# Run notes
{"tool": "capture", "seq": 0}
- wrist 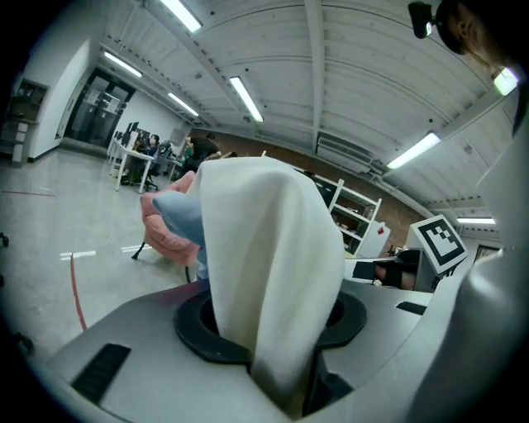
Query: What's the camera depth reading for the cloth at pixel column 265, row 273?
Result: 8 centimeters
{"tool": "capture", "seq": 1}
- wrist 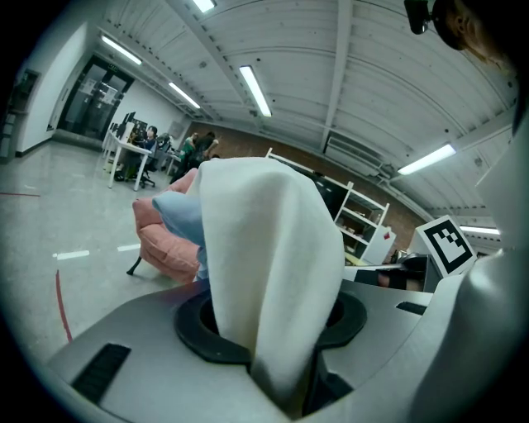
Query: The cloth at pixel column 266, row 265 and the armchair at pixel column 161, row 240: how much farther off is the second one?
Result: 51 centimeters
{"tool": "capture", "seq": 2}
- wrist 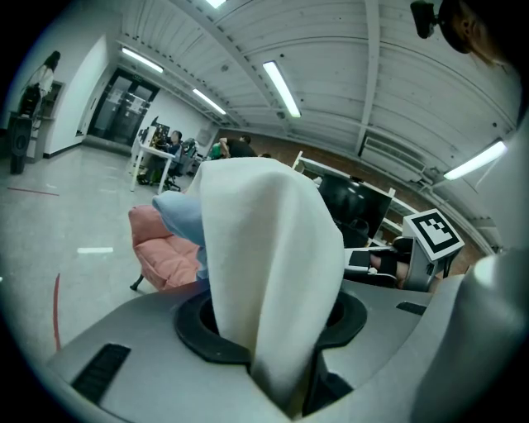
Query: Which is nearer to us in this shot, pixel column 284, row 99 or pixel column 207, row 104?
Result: Pixel column 284, row 99
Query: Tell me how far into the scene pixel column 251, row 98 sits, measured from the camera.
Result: 252 centimeters
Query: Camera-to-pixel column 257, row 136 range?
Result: 396 centimeters
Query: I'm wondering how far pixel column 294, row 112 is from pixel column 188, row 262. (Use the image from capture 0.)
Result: 318 centimeters
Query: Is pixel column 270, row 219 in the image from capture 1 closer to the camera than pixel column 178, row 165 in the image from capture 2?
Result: Yep
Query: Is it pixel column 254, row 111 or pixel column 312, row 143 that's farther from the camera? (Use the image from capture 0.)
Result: Pixel column 312, row 143
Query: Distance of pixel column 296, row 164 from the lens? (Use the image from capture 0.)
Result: 340 centimeters
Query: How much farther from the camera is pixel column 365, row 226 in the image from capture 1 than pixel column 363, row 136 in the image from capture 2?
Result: 83 centimeters
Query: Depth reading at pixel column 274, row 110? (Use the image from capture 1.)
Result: 246 centimeters
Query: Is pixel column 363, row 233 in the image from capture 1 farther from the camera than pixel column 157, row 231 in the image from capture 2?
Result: Yep
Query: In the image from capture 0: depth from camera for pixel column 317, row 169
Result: 323 centimeters
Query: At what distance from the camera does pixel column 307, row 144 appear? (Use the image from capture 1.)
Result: 316 centimeters
